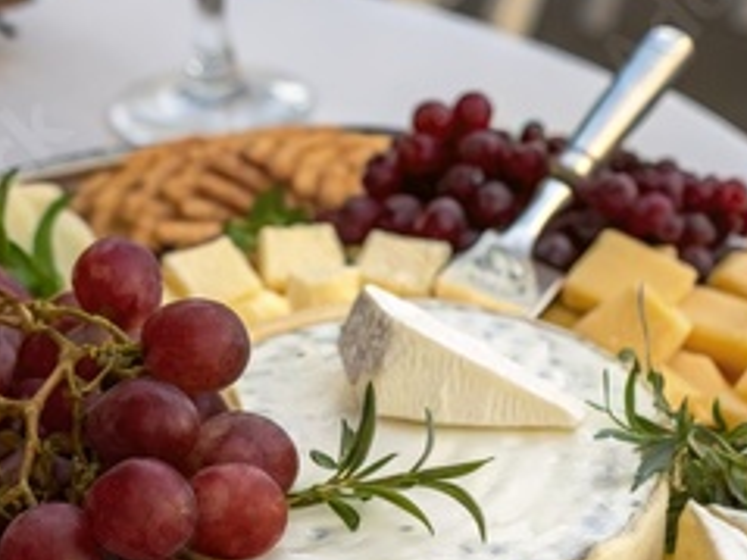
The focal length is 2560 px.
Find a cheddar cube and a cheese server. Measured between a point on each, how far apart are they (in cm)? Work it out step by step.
Cheddar cube: pixel (623, 273), depth: about 82.0 cm
Cheese server: pixel (579, 157), depth: about 85.5 cm
Offset in the image plane: about 4.2 cm
Depth offset = 85.5 - 82.0 = 3.5 cm
Distance = sqrt(offset in the image plane^2 + depth offset^2) = sqrt(4.2^2 + 3.5^2) = 5.5 cm
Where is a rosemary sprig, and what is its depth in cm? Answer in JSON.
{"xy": [701, 452], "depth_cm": 70.2}
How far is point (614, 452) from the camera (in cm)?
71.0
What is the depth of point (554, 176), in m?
0.855
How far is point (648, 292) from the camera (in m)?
0.803
